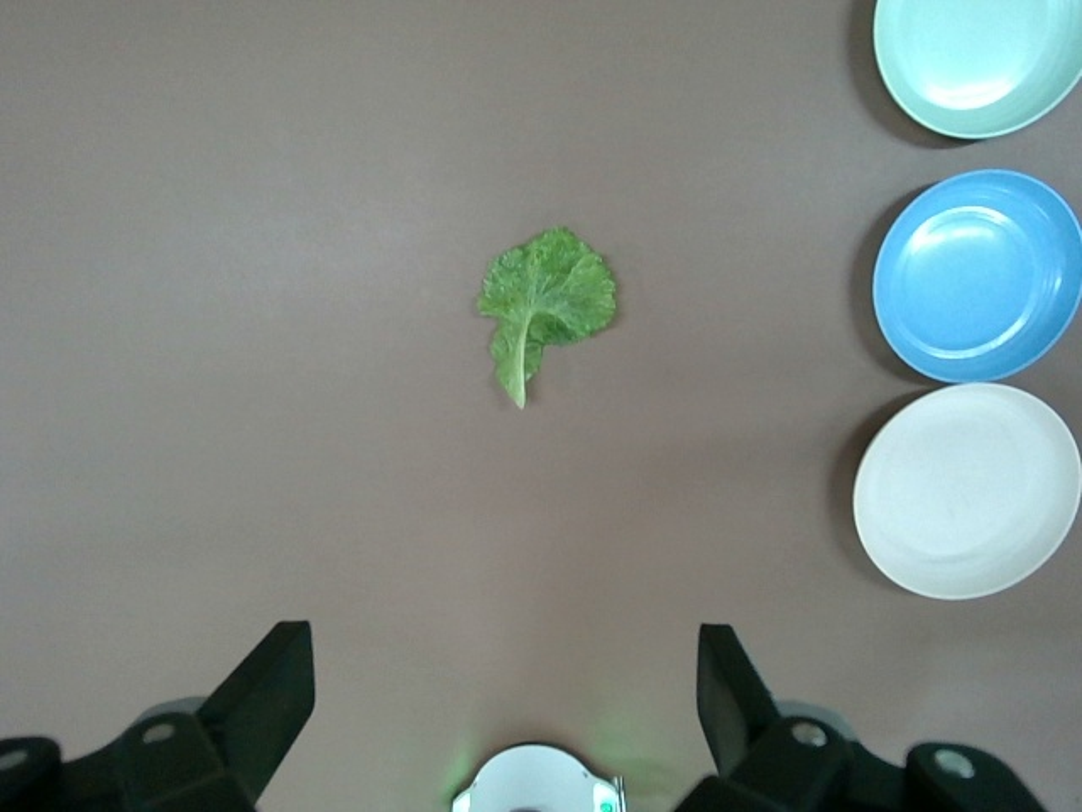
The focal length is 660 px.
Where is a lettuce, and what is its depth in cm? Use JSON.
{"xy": [550, 288], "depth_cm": 62.8}
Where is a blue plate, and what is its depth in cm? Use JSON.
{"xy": [978, 266], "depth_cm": 62.2}
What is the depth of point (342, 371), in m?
0.660
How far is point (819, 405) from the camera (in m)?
0.662
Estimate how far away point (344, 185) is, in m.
0.626
